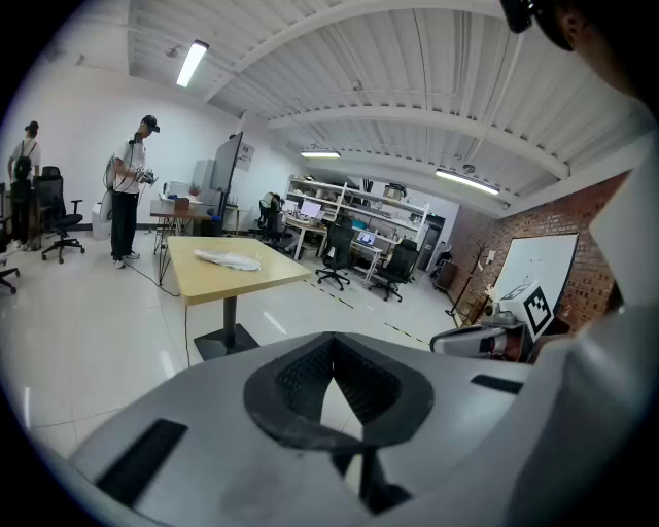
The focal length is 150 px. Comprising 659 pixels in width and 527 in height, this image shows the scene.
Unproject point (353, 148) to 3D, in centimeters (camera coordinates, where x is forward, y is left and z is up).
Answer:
(339.9, -57.0, 273.7)

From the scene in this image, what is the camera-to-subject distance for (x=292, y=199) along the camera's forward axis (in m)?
4.662

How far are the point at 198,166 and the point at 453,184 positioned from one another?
529.8 centimetres

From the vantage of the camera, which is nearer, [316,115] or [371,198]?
[316,115]

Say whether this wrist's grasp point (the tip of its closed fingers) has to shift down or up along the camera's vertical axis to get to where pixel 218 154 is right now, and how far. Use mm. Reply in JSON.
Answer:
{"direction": "up", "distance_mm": 1744}

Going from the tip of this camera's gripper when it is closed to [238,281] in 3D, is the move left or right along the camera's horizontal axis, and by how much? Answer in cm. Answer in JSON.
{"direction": "left", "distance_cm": 35.1}

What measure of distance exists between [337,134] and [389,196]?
1.833 m

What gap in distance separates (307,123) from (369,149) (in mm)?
1546

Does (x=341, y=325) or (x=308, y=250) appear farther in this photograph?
(x=308, y=250)

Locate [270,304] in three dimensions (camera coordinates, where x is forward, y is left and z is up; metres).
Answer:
(1.621, 0.671, -0.512)

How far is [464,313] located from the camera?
2.767 meters

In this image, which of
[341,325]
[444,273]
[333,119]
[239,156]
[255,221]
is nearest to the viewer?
[341,325]

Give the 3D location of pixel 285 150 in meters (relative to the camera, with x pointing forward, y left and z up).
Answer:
(3.764, 1.263, 3.011)

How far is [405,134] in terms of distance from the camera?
2.179 meters

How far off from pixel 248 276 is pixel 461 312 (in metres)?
4.282

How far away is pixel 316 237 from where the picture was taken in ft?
15.327

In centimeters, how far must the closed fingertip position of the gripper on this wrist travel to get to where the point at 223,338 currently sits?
117.0

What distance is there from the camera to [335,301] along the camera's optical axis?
216.8 centimetres

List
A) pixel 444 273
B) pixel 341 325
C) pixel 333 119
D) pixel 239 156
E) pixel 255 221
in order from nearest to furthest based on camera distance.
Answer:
pixel 341 325 → pixel 333 119 → pixel 239 156 → pixel 255 221 → pixel 444 273

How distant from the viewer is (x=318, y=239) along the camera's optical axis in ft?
15.098

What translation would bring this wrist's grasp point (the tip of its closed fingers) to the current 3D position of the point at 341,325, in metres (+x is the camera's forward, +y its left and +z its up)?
(1.577, -0.112, -0.722)

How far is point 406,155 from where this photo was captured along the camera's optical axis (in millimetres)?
2886

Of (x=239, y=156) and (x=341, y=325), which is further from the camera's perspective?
(x=239, y=156)

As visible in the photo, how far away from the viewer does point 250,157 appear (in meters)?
3.051

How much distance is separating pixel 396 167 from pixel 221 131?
4.025 metres

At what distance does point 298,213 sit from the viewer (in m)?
3.941

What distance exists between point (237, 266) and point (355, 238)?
3011mm
